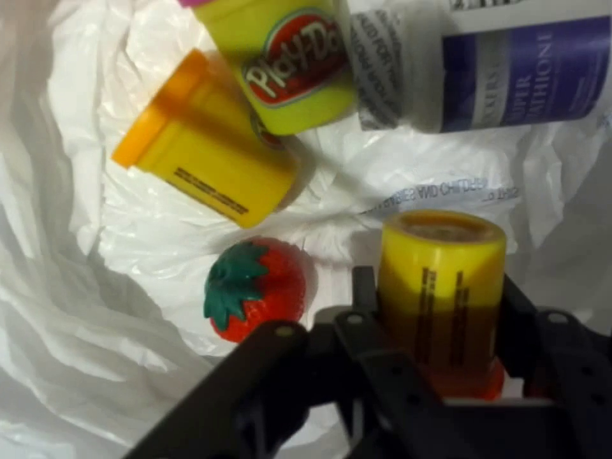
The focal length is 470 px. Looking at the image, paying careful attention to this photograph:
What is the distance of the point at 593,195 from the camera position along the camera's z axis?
176 millimetres

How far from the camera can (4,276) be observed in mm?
207

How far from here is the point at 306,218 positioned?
0.218 meters

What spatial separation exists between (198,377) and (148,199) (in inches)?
3.87

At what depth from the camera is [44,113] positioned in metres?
0.206

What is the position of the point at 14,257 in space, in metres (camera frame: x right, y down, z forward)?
(-0.124, 0.012, 0.211)

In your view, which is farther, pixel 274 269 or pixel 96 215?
pixel 96 215

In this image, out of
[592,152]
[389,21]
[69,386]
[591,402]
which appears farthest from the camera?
[69,386]

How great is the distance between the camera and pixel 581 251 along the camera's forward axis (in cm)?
18.4

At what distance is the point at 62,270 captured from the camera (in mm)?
231

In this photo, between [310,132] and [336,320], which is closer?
[336,320]

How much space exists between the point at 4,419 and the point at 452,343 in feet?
0.581

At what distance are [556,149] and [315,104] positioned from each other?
0.327 feet

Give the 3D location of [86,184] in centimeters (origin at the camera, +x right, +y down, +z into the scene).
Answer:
(-10.0, -2.1, 22.3)

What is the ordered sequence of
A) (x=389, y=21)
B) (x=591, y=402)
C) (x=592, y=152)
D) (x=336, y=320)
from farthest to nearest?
(x=592, y=152) > (x=389, y=21) > (x=336, y=320) > (x=591, y=402)

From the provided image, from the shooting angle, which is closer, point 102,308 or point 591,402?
point 591,402

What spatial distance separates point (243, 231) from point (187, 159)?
0.064 metres

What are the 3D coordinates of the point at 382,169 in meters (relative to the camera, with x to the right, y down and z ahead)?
(0.033, -0.026, 0.201)

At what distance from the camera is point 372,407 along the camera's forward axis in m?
0.090

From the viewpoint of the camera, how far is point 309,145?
0.202 meters

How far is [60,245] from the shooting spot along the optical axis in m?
0.231

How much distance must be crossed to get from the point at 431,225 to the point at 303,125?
0.056 m
